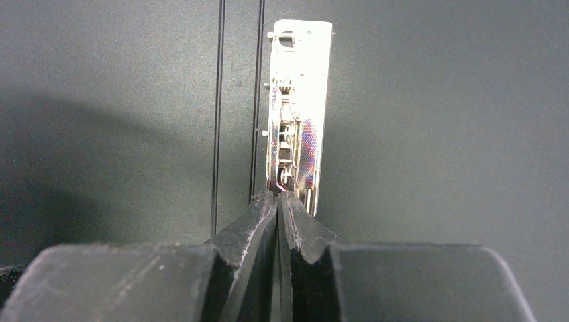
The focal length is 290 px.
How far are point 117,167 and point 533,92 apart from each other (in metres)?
0.225

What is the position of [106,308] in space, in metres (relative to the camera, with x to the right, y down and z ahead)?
(-0.018, 0.015, 0.029)

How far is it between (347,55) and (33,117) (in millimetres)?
166

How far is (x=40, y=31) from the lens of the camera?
144 millimetres

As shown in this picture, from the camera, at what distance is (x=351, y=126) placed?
0.154 m

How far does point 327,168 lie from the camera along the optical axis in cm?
15.6

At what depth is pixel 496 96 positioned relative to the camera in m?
0.153

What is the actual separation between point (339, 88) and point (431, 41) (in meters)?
0.054

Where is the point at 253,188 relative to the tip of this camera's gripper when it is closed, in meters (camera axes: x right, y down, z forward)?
(-0.013, -0.003, 0.007)

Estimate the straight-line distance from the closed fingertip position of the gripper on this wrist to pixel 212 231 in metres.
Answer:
0.042

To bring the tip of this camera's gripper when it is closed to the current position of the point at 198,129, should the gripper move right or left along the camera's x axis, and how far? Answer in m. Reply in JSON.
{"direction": "left", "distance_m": 0.040}

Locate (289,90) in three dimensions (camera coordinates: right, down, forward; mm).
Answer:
(4, -35, 144)

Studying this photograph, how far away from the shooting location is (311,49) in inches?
5.64

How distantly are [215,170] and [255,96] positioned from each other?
44 millimetres

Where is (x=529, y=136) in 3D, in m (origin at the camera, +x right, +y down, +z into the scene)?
(0.134, -0.013, 0.156)

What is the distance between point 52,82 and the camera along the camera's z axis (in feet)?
0.483

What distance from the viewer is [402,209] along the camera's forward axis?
0.524 feet

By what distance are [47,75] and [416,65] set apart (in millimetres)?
190

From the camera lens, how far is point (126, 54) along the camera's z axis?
0.146m

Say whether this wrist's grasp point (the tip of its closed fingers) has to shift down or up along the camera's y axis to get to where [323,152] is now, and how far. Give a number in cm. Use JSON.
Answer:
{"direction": "up", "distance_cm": 2.2}

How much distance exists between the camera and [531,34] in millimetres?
149
